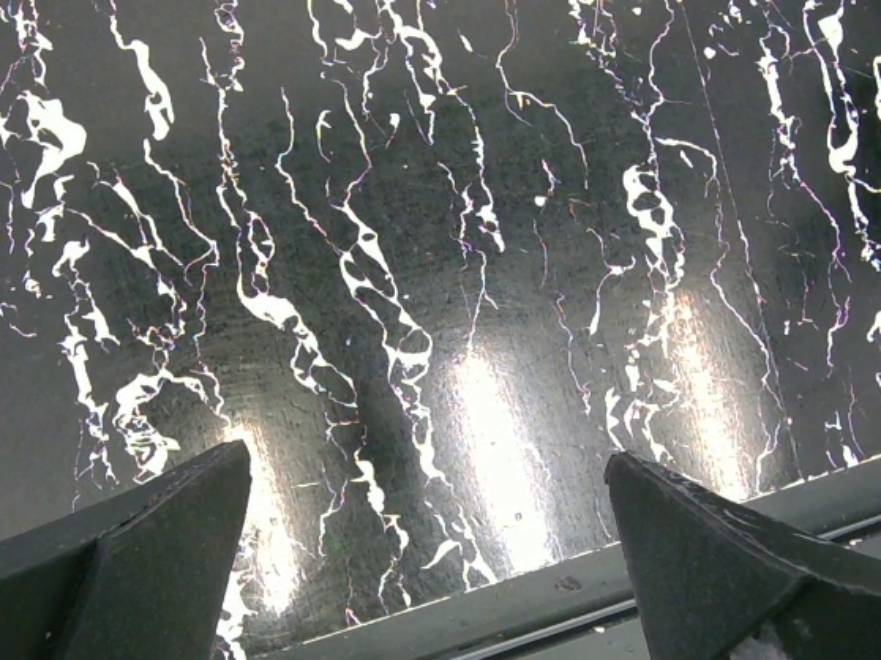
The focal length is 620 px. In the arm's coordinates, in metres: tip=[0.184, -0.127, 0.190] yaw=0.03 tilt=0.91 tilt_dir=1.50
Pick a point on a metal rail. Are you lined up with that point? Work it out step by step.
Metal rail: at (597, 632)
Where the gripper would land if it went straight down: (393, 432)
Offset right in the picture ≈ 0.114 m
Offset up in the picture ≈ -0.110 m
Picture right, in the arm's axes = (cos(yaw), sin(yaw)) = (cos(0.03), sin(0.03)) = (1.000, 0.030)
Picture up, in the arm's axes = (-sin(yaw), cos(yaw)) = (-0.030, 1.000)
Move = offset right × picture right + offset up × picture up = 0.114 × (1.000, 0.030) + (-0.110) × (-0.030, 1.000) = (0.117, -0.107) m
Target = tip + move = (0.184, -0.127) + (0.117, -0.107) = (0.301, -0.234) m
Length of the move = √(0.117² + (-0.107)²) = 0.159 m
Lined up (within 0.02 m)? 0.159 ≥ 0.02, so no
